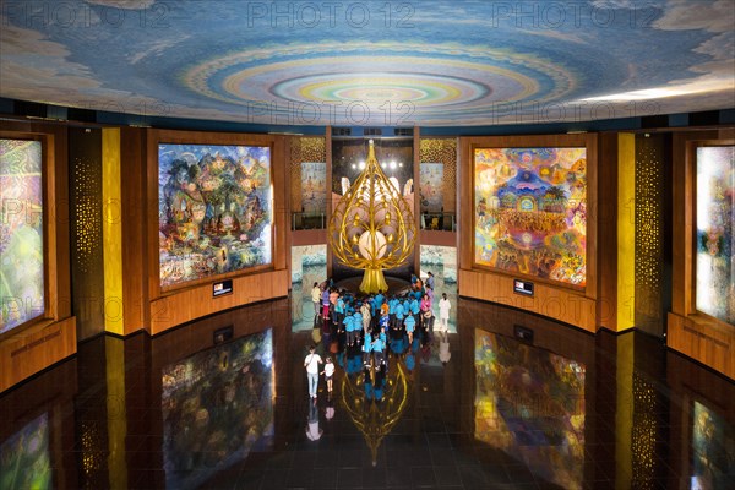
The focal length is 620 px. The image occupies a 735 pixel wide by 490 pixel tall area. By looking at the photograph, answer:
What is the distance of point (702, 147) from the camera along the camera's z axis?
38.7 feet

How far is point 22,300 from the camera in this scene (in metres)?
11.2

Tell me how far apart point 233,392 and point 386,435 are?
9.81ft

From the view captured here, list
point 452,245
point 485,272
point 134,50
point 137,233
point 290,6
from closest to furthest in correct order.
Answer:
point 290,6
point 134,50
point 137,233
point 485,272
point 452,245

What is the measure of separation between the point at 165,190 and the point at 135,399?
5.72 metres

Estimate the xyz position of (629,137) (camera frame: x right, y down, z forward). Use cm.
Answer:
(581, -238, 1375)

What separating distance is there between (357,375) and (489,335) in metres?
4.01

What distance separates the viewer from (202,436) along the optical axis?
8.76 m

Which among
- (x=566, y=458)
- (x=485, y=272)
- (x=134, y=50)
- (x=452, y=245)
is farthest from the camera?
(x=452, y=245)

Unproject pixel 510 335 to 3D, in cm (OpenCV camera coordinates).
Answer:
(321, 202, 1391)

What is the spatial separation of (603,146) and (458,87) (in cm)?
639

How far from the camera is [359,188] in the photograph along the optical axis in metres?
15.8

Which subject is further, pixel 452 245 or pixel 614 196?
pixel 452 245

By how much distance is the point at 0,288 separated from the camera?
10.6 m

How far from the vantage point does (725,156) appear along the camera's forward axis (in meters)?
11.1

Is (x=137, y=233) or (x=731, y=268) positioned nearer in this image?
(x=731, y=268)

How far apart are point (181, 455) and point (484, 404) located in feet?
15.2

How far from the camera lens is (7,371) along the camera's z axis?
33.9 feet

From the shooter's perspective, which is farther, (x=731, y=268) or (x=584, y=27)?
(x=731, y=268)

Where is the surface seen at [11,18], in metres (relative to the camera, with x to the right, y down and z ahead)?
(-2.62, -1.66, 4.55)

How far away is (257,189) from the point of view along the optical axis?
16844mm

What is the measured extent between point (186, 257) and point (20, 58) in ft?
30.3

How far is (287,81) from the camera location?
8.27 m
